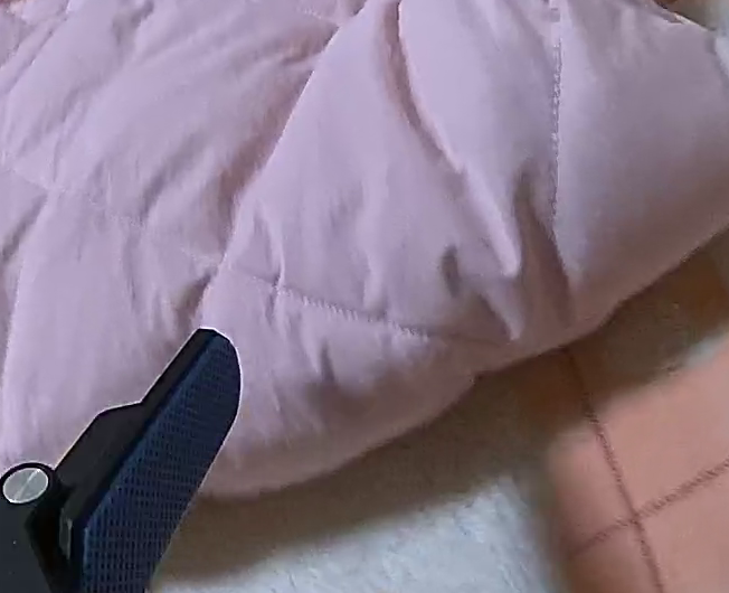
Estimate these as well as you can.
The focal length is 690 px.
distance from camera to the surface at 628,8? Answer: 0.120 metres
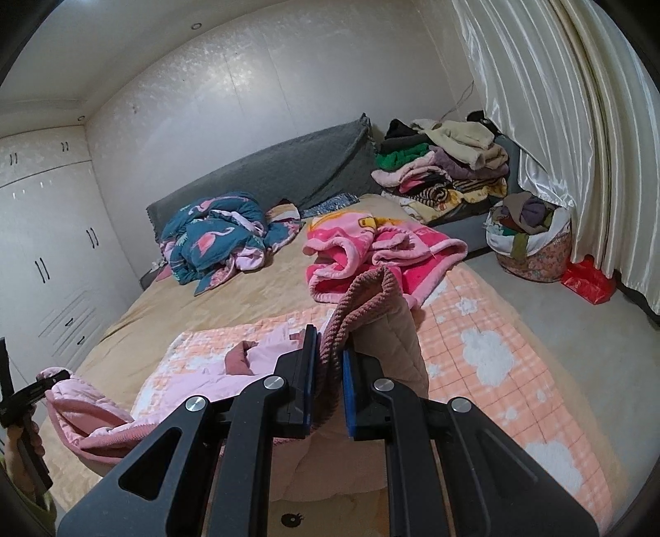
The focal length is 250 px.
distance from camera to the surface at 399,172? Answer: 1.437 metres
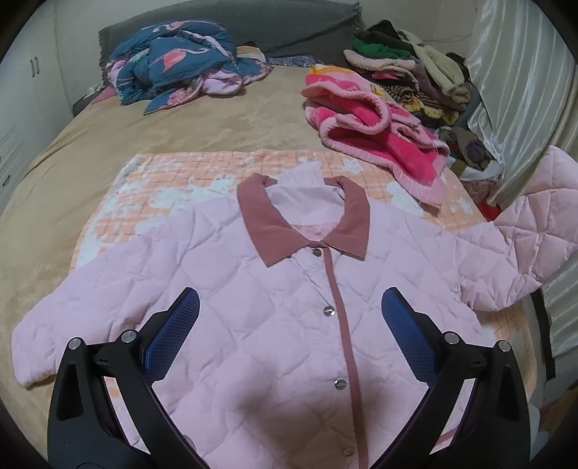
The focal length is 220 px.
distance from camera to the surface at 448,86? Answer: 0.932 metres
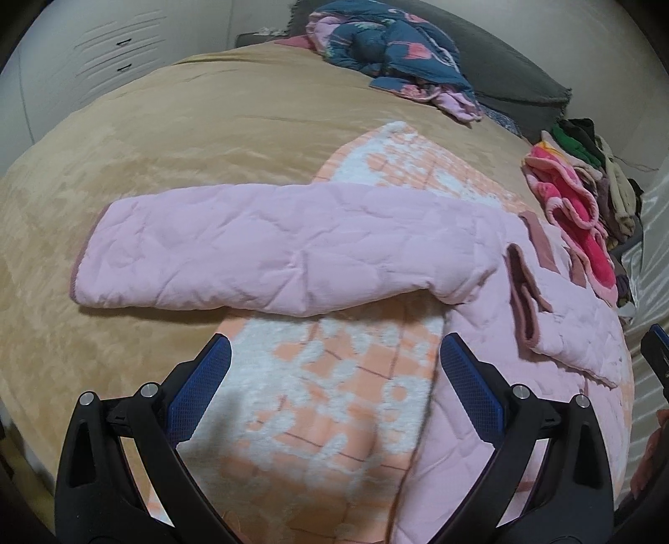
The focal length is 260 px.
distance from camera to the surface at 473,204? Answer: 0.358 metres
